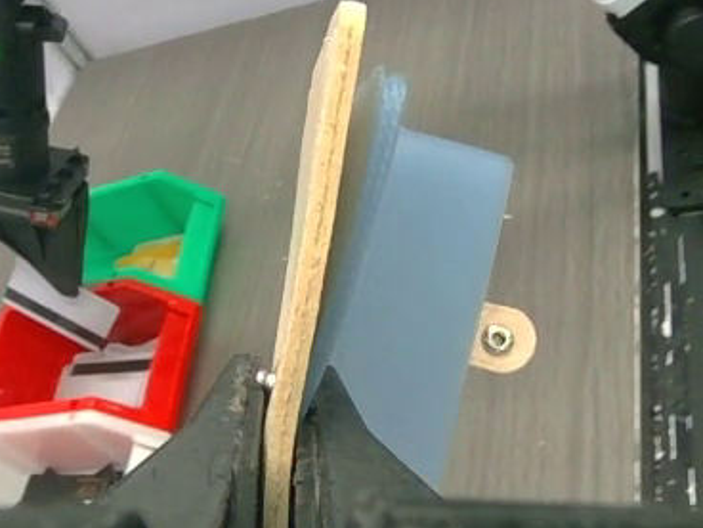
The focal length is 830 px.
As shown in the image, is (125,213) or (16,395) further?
(125,213)

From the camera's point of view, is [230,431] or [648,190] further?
[648,190]

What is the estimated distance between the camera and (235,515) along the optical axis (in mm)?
83

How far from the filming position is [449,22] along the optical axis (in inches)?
32.78

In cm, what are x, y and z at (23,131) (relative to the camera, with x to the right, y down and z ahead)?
(-21.3, -8.6, 52.1)

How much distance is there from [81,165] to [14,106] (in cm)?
8.4

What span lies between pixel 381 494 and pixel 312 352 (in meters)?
0.024

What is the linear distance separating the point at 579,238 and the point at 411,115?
0.224 metres

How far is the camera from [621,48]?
2.347ft

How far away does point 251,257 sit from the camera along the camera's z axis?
2.438ft

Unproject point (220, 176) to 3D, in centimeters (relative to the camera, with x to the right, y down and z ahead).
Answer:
(-13.3, -8.7, 83.0)

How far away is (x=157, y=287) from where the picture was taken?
0.674 meters

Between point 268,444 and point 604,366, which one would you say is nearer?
point 268,444

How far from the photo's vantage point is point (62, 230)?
57.0 centimetres

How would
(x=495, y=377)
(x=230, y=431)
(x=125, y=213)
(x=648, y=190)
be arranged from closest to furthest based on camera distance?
(x=230, y=431) < (x=495, y=377) < (x=648, y=190) < (x=125, y=213)

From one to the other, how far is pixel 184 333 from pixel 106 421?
0.103 metres

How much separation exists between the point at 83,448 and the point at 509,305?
1.122 feet

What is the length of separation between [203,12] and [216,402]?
0.977 metres

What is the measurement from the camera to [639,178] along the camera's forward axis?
2.059ft

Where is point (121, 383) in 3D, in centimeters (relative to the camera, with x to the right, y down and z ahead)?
(-19.8, 10.2, 69.2)

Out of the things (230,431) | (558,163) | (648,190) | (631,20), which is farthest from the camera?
(558,163)

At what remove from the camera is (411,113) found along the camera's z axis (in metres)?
0.771

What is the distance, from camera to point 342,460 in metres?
0.096
